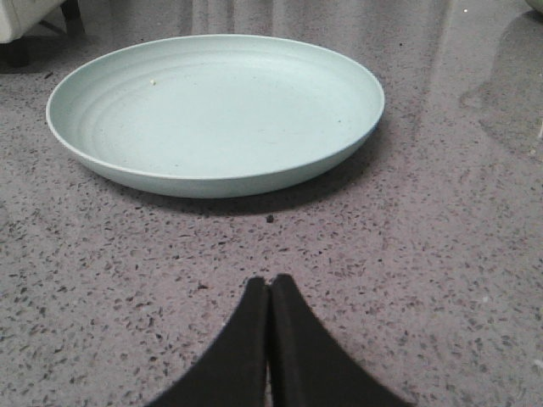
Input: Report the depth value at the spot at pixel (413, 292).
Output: 6.6 in
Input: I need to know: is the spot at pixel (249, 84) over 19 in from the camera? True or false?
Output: false
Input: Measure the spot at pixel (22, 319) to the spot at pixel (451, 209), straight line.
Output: 7.7 in
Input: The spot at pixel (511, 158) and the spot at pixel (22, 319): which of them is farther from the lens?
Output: the spot at pixel (511, 158)
